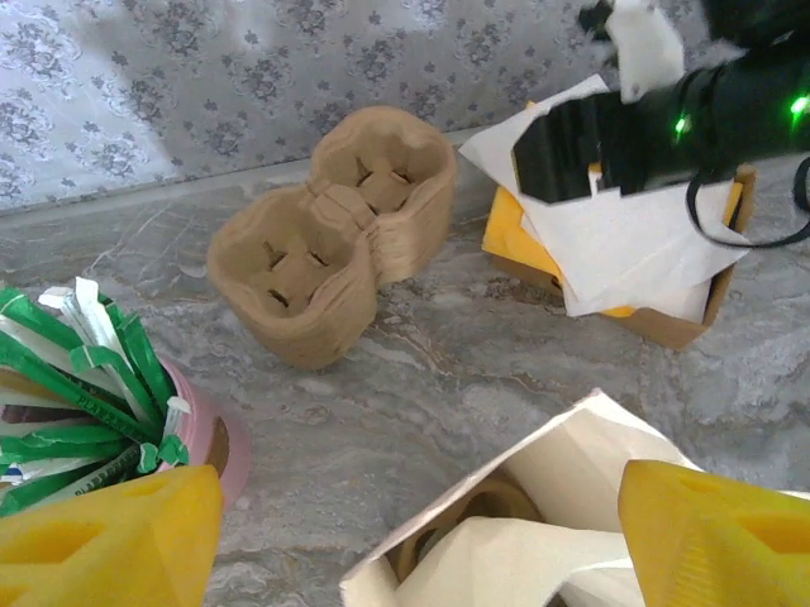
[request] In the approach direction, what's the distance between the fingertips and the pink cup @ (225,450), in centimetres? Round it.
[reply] The pink cup @ (225,450) is 21 cm ahead.
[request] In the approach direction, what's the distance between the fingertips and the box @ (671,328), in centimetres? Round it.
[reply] The box @ (671,328) is 33 cm ahead.
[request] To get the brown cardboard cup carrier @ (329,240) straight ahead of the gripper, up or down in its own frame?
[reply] To aim directly at the brown cardboard cup carrier @ (329,240), the end effector must shift, in its own frame, down.
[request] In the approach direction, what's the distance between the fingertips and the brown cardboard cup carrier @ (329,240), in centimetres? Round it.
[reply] The brown cardboard cup carrier @ (329,240) is 30 cm ahead.
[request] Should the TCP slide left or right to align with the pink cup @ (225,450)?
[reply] Left.
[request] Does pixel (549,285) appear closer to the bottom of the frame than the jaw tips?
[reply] No.
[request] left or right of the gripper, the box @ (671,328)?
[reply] Pretty sure it's right.
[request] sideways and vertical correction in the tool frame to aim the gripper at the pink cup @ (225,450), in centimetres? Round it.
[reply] In the gripper's own frame, pointing the fingers straight at the pink cup @ (225,450) calls for a shift of 14 cm left and 18 cm down.
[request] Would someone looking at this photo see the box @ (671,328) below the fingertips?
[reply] No.
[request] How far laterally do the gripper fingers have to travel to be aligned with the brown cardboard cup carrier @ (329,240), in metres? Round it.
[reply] Just about 0.07 m left.
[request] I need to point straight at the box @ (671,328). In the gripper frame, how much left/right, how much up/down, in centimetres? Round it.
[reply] In the tool frame, pointing the fingers straight at the box @ (671,328) calls for a shift of 23 cm right and 14 cm down.
